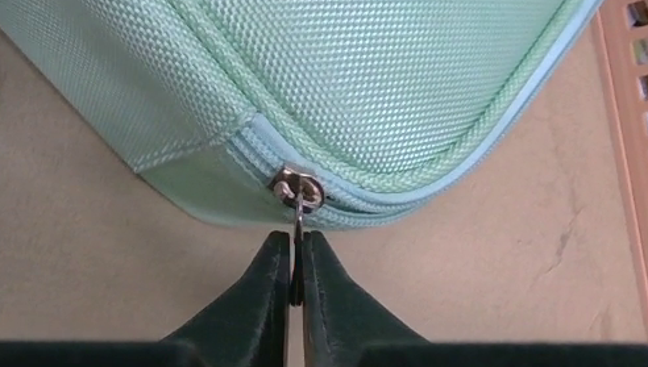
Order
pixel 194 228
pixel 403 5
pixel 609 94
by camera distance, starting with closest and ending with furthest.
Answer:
pixel 403 5
pixel 194 228
pixel 609 94

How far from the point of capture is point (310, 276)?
4.38 inches

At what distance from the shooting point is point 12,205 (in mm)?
171

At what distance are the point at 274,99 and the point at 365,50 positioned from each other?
0.03 metres

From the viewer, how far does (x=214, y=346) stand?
7.6 centimetres

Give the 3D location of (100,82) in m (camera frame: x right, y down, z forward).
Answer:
(-0.056, -0.026, 0.142)

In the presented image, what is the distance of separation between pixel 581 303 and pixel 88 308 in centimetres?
26.4

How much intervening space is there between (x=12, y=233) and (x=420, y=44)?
5.19 inches

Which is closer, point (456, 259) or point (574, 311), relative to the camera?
point (456, 259)

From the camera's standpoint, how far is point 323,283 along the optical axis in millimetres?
105

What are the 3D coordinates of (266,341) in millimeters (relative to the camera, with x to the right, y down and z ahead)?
(-8, 22, 81)

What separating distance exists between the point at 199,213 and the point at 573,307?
228mm

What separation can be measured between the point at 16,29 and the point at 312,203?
10.0 cm

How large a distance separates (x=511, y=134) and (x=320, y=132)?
0.656 ft

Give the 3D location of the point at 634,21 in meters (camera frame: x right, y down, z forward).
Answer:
(0.175, -0.092, 0.329)

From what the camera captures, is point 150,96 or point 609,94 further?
point 609,94

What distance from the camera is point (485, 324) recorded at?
28.2cm

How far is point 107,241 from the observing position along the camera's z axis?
0.610 ft

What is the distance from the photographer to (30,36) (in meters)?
0.15

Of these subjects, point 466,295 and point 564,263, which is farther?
point 564,263

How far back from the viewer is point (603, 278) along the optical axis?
33.8 cm

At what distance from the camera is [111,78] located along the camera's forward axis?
134 mm

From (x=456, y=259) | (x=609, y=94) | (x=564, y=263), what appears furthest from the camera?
(x=609, y=94)
